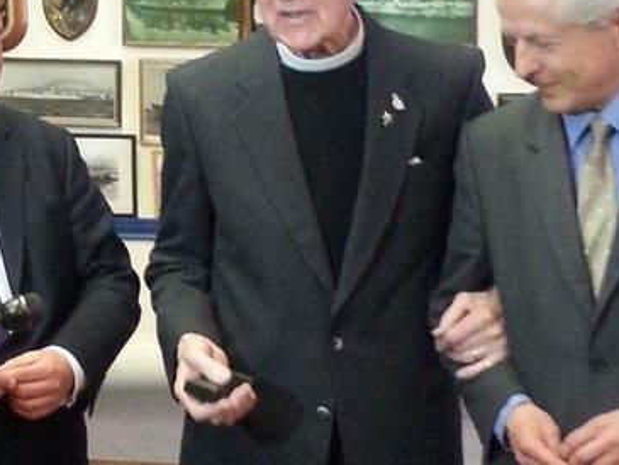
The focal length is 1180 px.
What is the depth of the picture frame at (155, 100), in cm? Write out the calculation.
Edge pixels: (157, 58), (157, 145)
Physical size ≈ 23.5 cm
Size in pixels = 145 − 58 = 87 px
Distance from the camera = focal length × physical size / size in pixels = 1180 × 23.5 / 87 = 318.7 cm
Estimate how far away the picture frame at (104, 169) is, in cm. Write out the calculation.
Edge pixels: (118, 133), (118, 216)
Physical size ≈ 22.7 cm
Size in pixels = 216 − 133 = 83 px
Distance from the camera = focal length × physical size / size in pixels = 1180 × 22.7 / 83 = 322.7 cm
